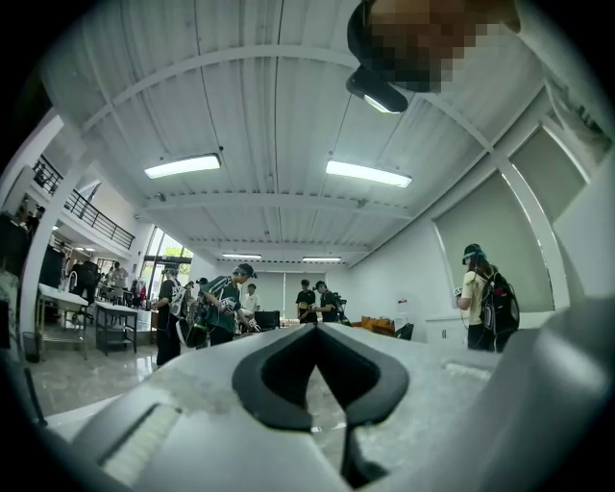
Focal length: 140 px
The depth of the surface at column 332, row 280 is 505.2 cm.
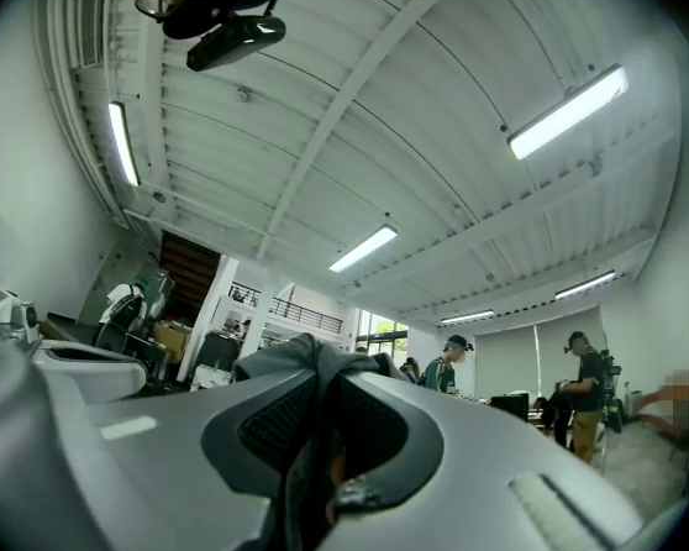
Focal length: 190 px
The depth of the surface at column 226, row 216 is 202.7 cm.
